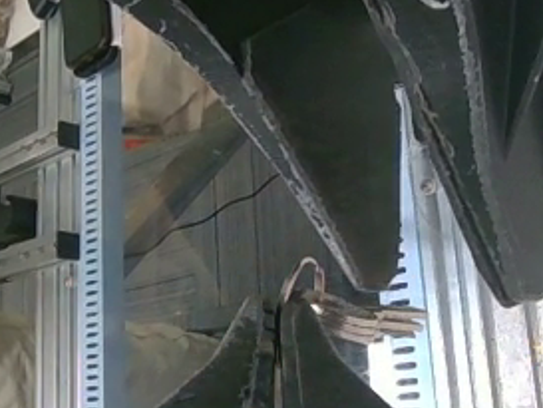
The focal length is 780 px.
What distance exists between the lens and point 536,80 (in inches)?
6.24

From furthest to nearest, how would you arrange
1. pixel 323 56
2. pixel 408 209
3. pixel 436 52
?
1. pixel 408 209
2. pixel 323 56
3. pixel 436 52

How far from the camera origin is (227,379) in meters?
0.098

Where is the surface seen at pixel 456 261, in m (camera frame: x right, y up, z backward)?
(0.127, -0.040, -0.529)

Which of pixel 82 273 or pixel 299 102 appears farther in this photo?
pixel 82 273

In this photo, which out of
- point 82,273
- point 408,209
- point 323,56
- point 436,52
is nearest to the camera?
point 436,52

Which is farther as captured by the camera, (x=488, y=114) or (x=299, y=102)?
(x=299, y=102)

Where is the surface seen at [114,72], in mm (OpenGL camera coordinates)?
(-174, 146, -867)

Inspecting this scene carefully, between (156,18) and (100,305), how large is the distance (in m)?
0.650

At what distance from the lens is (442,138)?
15.5 cm

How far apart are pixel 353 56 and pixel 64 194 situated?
2.372ft

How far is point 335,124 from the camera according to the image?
0.187m

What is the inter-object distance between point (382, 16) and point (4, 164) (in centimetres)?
84.9

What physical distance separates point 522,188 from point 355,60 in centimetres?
5.0

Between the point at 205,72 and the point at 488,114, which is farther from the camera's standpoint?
the point at 205,72

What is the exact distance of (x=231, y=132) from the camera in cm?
99.6

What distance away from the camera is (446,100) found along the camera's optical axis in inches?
5.76

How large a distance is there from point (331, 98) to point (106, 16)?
0.699m

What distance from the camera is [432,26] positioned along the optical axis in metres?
0.136

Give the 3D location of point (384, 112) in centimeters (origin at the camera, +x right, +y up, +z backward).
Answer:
(2.8, 2.3, -19.2)

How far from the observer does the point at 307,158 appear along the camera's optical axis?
18.6 centimetres

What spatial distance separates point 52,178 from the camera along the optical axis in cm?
88.3

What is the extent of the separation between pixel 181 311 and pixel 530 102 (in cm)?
157.8
